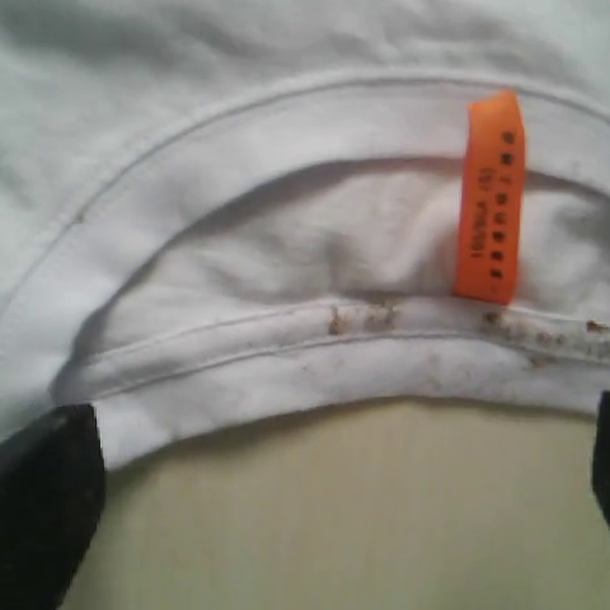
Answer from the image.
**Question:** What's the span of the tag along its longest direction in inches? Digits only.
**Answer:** 1.8

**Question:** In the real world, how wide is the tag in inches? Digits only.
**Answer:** 0.5

